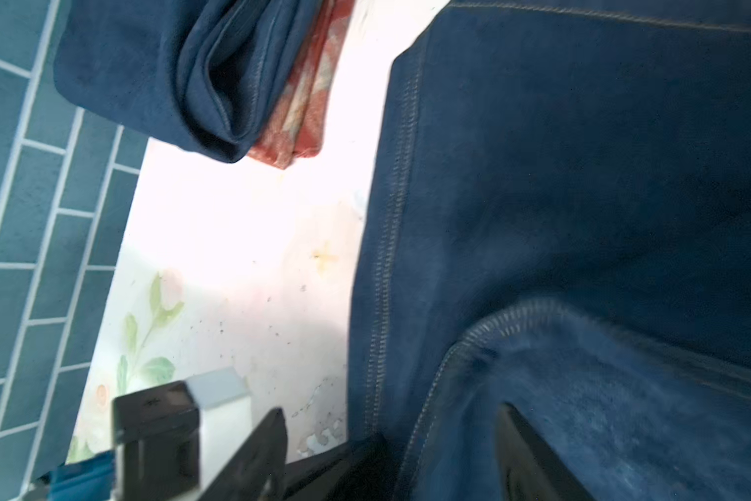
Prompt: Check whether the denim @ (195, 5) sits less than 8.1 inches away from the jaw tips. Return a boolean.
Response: false

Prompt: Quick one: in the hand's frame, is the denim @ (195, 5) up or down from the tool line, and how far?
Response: 4.5 inches up

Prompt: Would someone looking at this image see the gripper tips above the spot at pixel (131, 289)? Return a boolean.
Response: false

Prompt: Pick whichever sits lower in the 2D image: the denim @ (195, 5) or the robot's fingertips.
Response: the robot's fingertips

